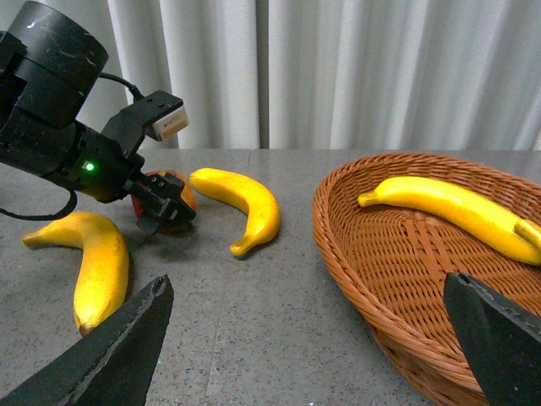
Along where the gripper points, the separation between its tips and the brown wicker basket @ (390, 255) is 0.194 m.
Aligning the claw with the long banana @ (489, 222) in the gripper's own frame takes 0.215 m to the right and 0.115 m down.
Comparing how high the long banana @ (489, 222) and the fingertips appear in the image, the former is higher.
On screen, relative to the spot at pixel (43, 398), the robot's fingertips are higher.
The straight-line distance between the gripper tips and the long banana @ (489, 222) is 0.325 m.
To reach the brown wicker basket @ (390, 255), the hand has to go right.
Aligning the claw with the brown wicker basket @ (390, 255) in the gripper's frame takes 0.112 m to the right and 0.143 m down.
